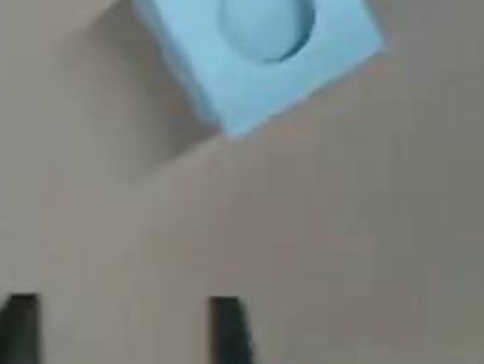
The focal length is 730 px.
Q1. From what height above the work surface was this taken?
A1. 16.7 inches

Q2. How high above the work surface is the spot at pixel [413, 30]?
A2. 0.0 inches

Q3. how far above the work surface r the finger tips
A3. 10.7 inches

